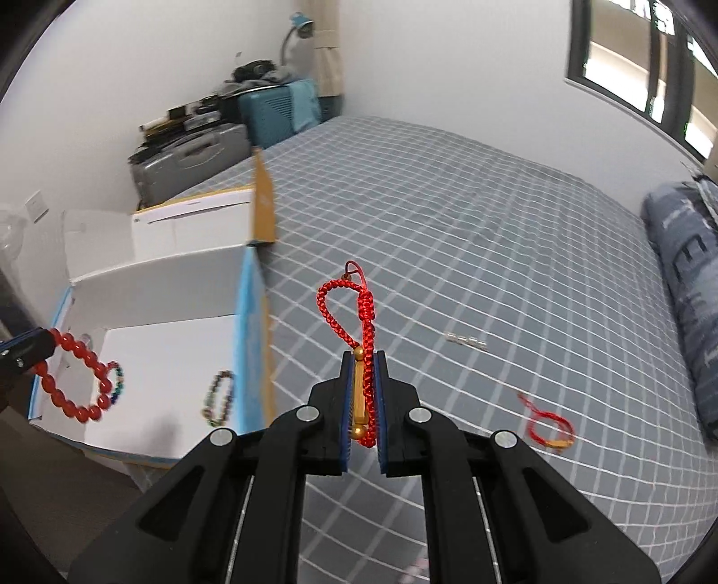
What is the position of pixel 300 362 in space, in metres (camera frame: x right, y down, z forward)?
(-0.082, 0.087, 0.332)

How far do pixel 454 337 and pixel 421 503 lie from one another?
228mm

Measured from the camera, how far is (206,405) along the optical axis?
277 millimetres

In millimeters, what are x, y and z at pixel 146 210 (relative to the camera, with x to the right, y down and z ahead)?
(-478, -179, 441)

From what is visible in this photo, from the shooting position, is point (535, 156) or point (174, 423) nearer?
point (174, 423)

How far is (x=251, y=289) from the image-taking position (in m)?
0.276

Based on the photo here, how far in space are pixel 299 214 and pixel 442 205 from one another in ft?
1.161

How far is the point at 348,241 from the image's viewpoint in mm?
522

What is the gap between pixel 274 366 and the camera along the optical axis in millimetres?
326

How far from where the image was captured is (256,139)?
0.911 metres

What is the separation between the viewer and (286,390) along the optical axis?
0.305 meters

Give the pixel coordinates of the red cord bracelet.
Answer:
[365,349]

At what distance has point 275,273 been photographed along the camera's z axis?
1.454 feet

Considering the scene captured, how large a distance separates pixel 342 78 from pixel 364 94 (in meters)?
0.138

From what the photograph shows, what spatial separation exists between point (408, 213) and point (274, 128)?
2.452 feet

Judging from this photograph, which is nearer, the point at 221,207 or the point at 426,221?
the point at 221,207

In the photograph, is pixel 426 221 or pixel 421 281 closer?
pixel 421 281

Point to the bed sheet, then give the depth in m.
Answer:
(448, 234), 0.564 m

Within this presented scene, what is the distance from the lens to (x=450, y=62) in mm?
762
